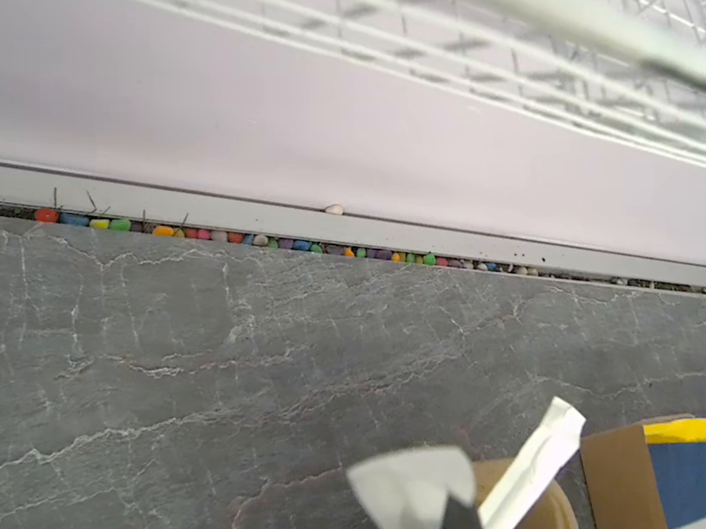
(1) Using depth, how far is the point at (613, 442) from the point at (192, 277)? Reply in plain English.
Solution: About 28.1 cm, straight-line.
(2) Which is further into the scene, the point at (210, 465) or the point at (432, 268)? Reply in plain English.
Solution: The more distant is the point at (432, 268).
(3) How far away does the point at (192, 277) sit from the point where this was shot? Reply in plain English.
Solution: 34.4 cm from the camera.
